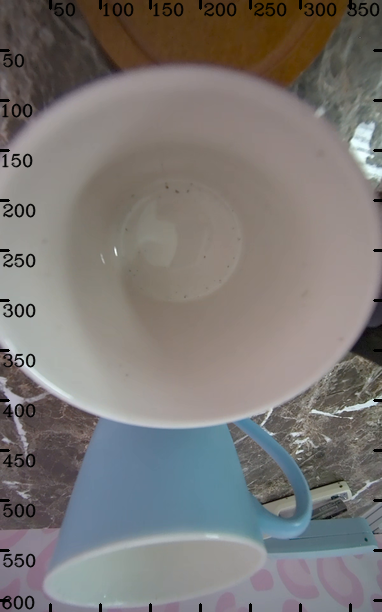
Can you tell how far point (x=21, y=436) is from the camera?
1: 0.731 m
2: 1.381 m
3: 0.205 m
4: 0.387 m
3

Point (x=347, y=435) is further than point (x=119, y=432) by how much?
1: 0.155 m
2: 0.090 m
1

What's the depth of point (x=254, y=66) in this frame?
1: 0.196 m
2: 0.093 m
2

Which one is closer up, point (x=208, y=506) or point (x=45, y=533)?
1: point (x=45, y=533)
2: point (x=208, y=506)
2

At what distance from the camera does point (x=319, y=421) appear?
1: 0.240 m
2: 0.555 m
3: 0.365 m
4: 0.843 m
1

